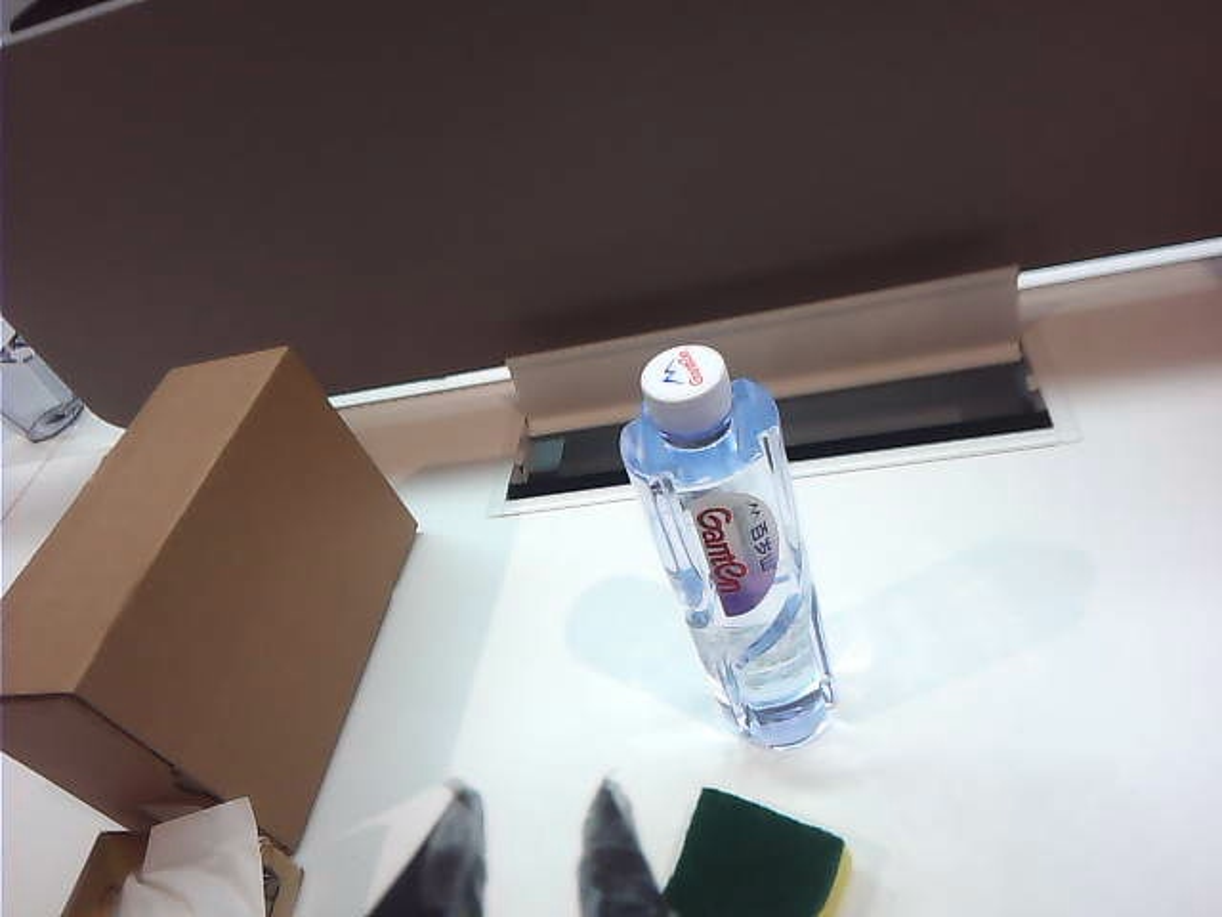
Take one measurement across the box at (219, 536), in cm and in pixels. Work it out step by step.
Real span ≈ 26.9 cm
Opposite edges: (115, 817), (289, 352)
Span in pixels = √((289 - 115)² + (817 - 352)²) = 496 px
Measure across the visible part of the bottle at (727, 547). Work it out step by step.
Real span ≈ 5.7 cm
Opposite edges: (662, 560), (799, 533)
Span in pixels = √((799 - 662)² + (560 - 533)²) = 140 px
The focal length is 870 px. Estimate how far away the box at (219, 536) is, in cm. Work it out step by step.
Distance from the camera = focal length · real span / span in pixels = 870 · 26.9 / 496 = 47.2 cm
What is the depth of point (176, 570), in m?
0.423
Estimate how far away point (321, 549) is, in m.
0.529
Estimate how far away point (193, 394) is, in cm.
51.7
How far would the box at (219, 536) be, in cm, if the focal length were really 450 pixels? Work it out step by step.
Distance from the camera = focal length · real span / span in pixels = 450 · 26.9 / 496 = 24.4 cm
